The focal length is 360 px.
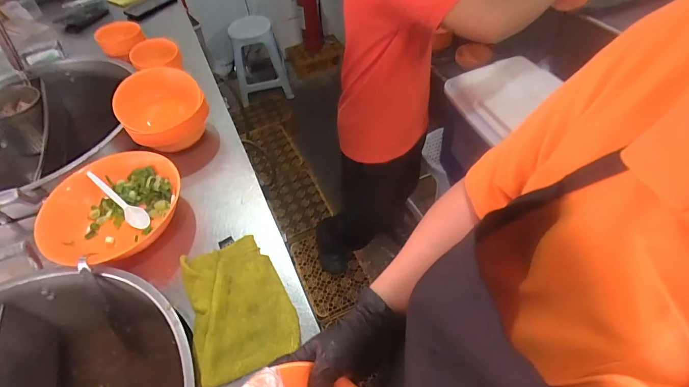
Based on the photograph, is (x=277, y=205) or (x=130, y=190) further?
(x=277, y=205)

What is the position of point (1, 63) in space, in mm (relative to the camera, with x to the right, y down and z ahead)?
(-802, -305, 837)

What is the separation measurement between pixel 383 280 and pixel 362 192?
0.855m

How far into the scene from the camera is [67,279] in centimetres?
53.0

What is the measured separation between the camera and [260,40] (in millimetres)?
2358

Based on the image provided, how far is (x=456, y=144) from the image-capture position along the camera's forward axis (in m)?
1.273

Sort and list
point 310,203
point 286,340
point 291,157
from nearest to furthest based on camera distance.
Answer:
1. point 286,340
2. point 310,203
3. point 291,157

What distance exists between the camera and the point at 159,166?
2.161 feet

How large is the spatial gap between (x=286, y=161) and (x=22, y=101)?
1.252 metres

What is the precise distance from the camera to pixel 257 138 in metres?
2.295

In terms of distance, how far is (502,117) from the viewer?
1.063 meters

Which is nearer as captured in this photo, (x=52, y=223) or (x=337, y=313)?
(x=52, y=223)

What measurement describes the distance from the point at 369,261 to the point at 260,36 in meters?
1.650

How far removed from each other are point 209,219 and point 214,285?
0.151 meters

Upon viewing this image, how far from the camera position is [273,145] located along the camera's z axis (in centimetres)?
226.3

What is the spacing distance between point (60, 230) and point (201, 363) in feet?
1.111

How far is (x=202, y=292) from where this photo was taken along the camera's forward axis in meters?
0.519

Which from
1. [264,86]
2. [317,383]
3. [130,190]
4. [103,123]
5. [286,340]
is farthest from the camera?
[264,86]

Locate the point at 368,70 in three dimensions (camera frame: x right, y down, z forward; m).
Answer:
(0.062, -0.317, 0.917)

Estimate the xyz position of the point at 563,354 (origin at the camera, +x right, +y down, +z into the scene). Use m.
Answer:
(0.118, 0.087, 0.193)

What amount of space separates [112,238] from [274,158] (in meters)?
1.453

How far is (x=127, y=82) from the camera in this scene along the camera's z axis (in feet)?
2.266

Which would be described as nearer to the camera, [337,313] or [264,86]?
[337,313]
